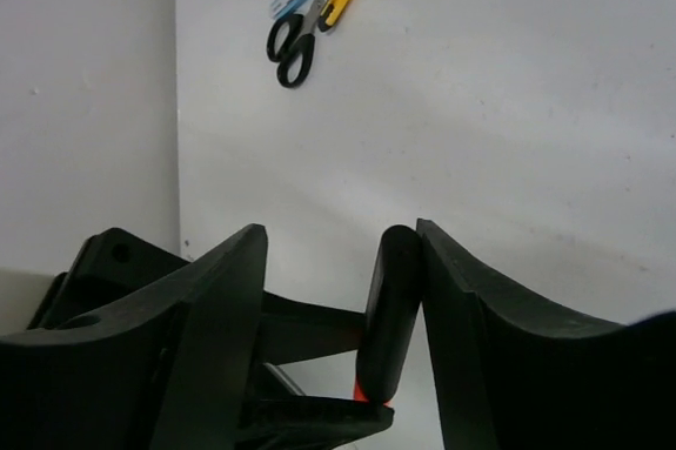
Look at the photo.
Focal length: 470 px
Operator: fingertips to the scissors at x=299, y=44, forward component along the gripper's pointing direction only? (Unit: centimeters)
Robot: 26.4 centimeters more.
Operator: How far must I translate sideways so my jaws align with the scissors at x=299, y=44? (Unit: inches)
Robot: I'd say 1.7 inches to the left.
